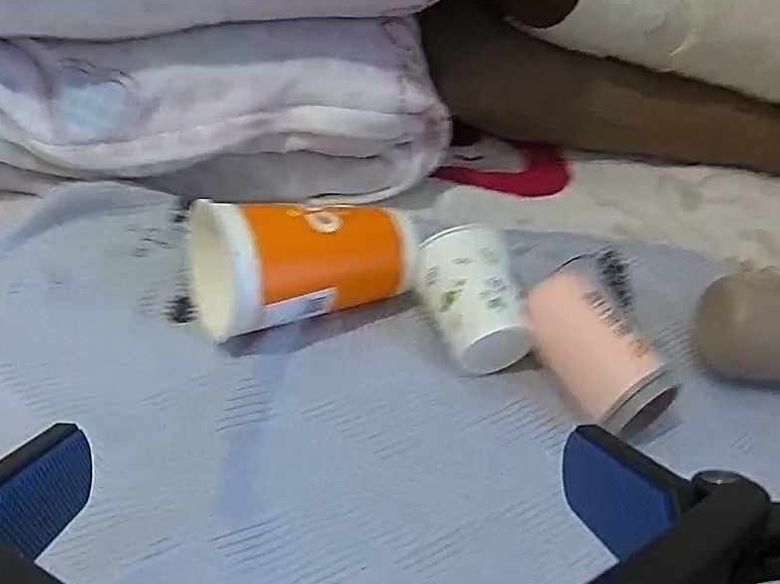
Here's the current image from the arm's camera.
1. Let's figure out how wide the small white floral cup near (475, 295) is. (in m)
Roughly 0.061 meters.
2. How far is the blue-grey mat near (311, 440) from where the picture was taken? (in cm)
Roughly 42.4 centimeters.
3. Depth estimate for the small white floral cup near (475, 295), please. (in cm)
Roughly 46.1 centimeters.
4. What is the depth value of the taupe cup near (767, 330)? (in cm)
Roughly 47.0 centimeters.
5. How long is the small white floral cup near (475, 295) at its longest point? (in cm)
Roughly 9.9 centimeters.
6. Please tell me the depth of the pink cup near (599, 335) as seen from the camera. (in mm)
Roughly 444 millimeters.
